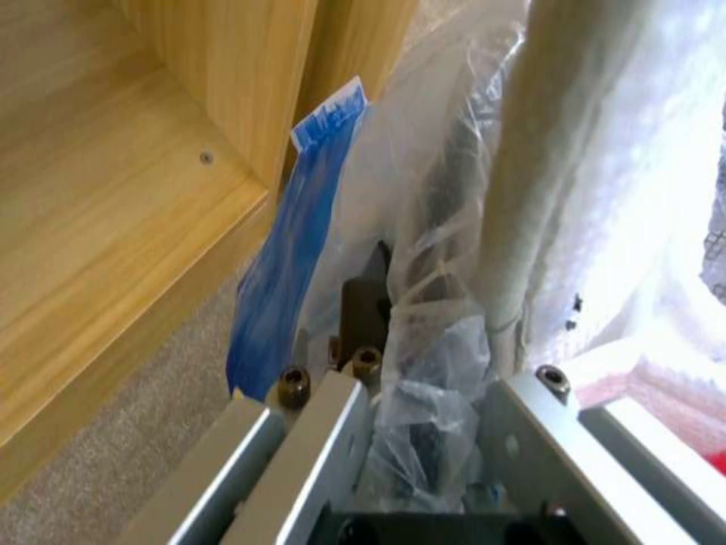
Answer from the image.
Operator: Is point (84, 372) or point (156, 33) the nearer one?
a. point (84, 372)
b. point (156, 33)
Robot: a. point (84, 372)
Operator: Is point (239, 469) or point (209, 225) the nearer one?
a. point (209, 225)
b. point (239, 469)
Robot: b. point (239, 469)
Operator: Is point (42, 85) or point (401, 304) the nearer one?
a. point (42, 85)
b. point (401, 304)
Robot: b. point (401, 304)
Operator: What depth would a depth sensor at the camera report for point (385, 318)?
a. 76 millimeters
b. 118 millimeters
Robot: b. 118 millimeters
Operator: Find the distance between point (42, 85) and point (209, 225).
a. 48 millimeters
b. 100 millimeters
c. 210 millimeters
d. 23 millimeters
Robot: c. 210 millimeters
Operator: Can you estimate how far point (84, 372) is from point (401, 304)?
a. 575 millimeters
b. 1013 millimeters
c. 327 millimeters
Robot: c. 327 millimeters
